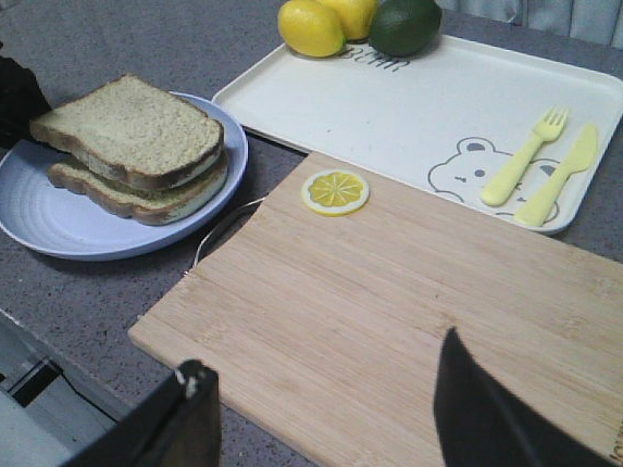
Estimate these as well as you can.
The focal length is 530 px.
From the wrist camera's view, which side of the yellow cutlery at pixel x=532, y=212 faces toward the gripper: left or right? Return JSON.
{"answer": "left"}

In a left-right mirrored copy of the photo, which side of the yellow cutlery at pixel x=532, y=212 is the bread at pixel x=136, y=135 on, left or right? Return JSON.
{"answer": "right"}

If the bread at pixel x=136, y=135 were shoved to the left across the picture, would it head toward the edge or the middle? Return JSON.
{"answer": "the edge"}

